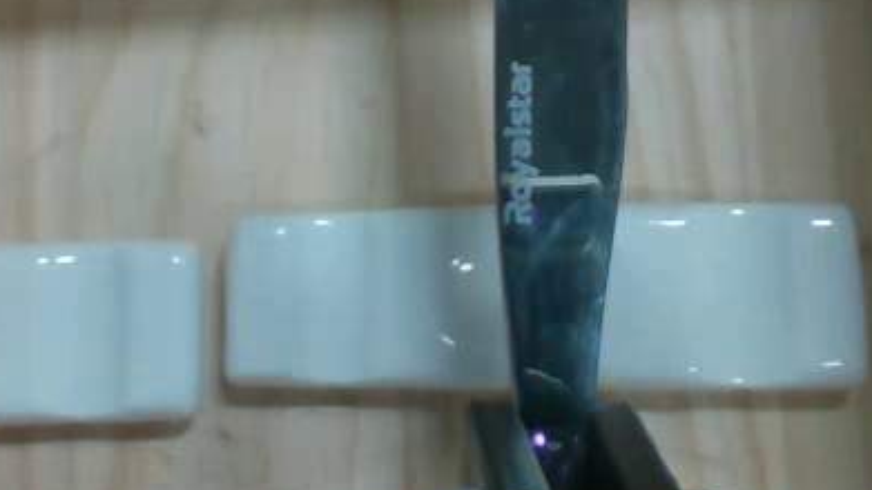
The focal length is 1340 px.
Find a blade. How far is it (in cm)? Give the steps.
Location: (556, 76)
Endpoints: (496, 98), (625, 98)
Span in the image = 625 − 496 = 129 px
Actual span ≈ 1.7 cm
Depth = focal length × actual span / span in the image = 1340 × 1.7 / 129 = 17.7 cm
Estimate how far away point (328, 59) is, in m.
0.27
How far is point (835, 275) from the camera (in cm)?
24.1
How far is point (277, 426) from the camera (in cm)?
25.4
